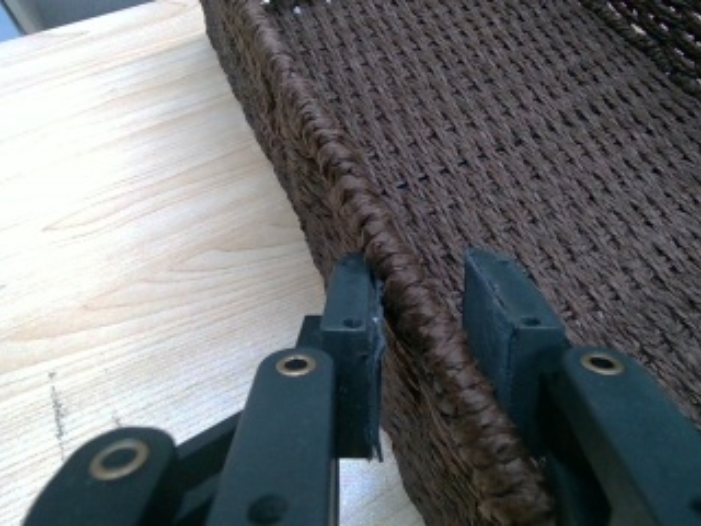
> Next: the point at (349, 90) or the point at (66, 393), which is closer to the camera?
point at (66, 393)
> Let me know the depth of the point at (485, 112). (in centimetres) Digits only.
26.3
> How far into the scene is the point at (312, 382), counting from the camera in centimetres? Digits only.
6.8
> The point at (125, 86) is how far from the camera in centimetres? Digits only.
30.3
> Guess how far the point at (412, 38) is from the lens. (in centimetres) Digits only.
29.6
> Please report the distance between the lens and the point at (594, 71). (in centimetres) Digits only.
27.7
